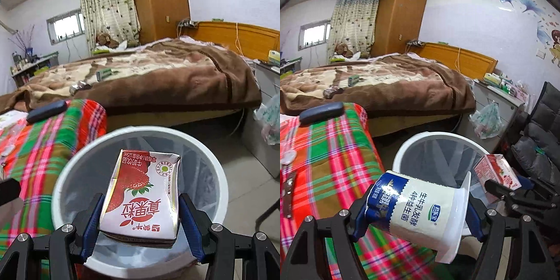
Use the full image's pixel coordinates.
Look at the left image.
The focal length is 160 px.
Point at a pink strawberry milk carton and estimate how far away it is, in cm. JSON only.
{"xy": [144, 196], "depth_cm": 10.3}
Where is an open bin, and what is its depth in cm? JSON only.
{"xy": [71, 165], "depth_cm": 24.1}
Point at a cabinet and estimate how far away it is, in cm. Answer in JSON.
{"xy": [261, 148], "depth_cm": 73.9}
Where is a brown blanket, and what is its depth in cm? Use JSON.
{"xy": [156, 71], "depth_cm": 65.8}
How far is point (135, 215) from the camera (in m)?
0.094
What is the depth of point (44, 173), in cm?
23.4
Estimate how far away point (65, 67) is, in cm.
131.2
